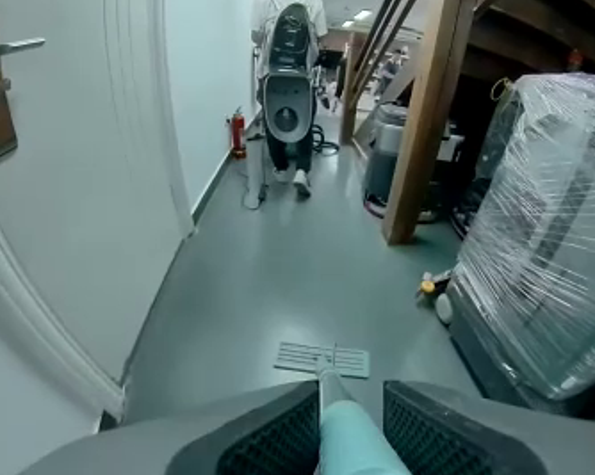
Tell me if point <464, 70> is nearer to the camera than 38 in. No
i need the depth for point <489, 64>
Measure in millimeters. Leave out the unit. 1403
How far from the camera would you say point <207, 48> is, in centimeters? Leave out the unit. 193.7
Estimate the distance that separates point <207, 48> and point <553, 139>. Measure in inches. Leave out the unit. 92.9
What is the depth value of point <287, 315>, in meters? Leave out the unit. 1.335
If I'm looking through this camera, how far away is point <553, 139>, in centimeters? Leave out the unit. 58.2
